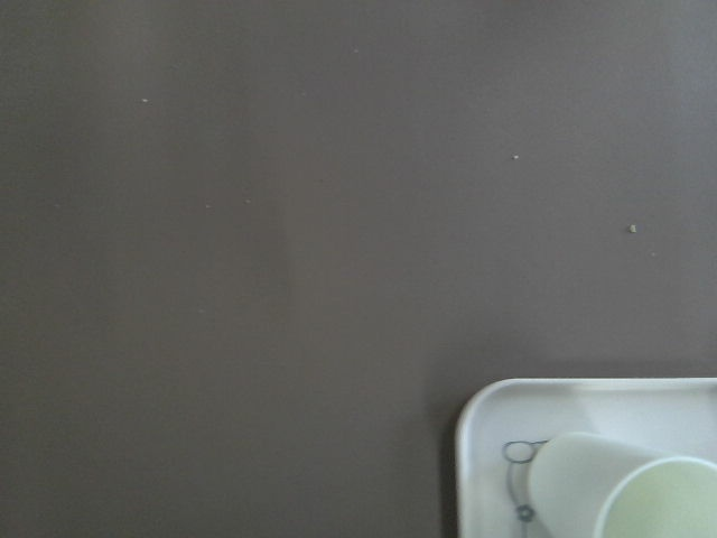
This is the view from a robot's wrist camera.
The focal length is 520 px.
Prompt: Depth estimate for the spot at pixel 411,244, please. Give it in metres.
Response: Approximately 0.288 m

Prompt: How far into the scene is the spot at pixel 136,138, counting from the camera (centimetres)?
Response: Approximately 27.4 cm

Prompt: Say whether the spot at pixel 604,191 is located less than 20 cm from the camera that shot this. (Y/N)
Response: N

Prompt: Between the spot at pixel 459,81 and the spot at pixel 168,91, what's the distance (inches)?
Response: Approximately 6.3 in

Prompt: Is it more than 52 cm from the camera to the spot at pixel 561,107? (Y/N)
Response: N

